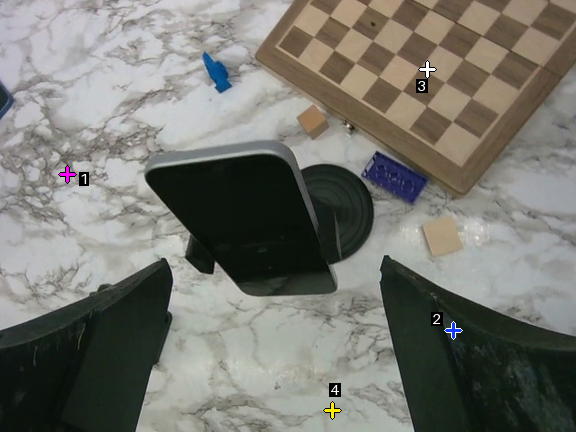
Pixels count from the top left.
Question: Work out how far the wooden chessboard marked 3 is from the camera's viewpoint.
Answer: 38.0 cm.

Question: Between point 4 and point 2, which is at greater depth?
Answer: Point 4.

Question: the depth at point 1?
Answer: 52.7 cm.

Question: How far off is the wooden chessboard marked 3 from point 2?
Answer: 36.5 cm.

